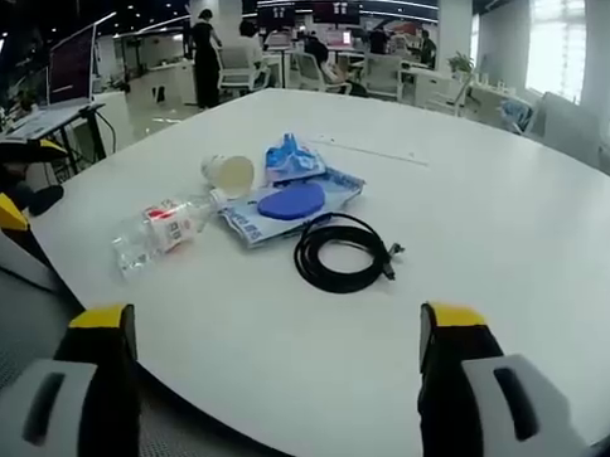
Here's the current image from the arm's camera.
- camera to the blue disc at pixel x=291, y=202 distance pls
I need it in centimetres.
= 38.9
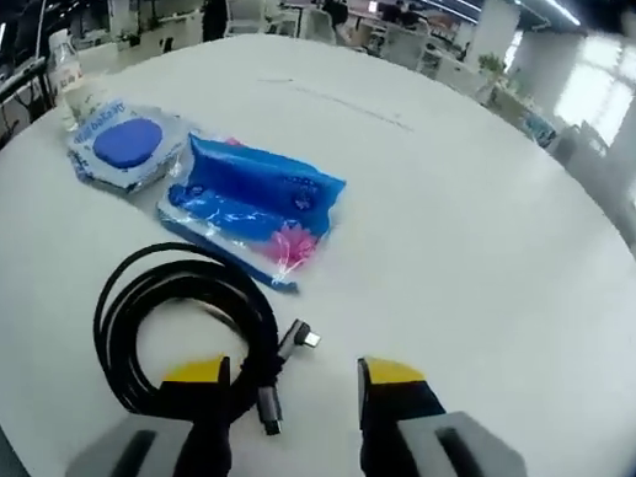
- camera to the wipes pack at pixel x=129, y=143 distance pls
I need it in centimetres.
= 21.3
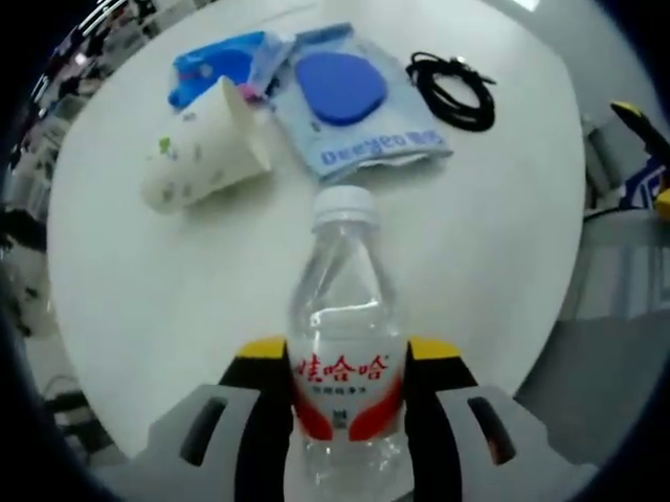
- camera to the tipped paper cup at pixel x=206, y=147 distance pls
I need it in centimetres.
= 9.1
